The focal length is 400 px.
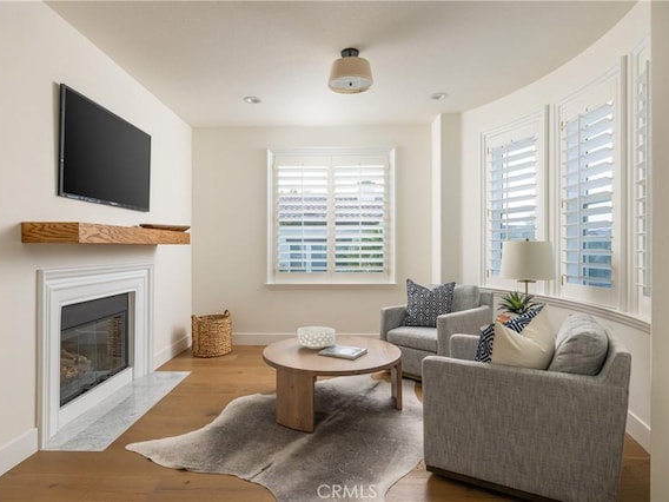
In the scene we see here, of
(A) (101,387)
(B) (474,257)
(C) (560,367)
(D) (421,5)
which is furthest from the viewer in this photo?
(B) (474,257)

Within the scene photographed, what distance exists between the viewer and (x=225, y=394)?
329cm

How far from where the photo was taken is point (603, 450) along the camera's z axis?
179 cm

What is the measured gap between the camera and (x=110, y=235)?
2.68m

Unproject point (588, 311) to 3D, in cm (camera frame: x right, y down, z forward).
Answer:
(193, 46, 312)

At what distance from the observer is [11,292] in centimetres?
216

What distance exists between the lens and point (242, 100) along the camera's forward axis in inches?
158

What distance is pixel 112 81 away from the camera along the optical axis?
3.15 meters

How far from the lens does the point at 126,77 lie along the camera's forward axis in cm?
335

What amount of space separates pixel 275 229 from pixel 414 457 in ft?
10.7

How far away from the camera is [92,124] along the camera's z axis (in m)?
2.84

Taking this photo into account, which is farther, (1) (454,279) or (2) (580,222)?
(1) (454,279)

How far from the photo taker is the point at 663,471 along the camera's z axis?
1.73 m

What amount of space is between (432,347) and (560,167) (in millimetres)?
1859

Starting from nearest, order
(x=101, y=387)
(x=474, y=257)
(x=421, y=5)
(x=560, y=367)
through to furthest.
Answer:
(x=560, y=367) < (x=421, y=5) < (x=101, y=387) < (x=474, y=257)

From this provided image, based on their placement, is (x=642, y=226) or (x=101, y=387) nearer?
(x=642, y=226)

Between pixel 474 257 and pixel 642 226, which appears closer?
pixel 642 226

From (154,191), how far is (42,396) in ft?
7.00

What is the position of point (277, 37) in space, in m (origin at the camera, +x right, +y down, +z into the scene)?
(-0.40, -1.49, 2.79)

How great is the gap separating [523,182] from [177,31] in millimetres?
3179

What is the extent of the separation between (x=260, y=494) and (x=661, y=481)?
1776 millimetres

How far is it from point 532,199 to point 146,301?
3711mm

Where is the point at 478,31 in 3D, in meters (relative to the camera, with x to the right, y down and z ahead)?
(0.98, -1.50, 2.77)
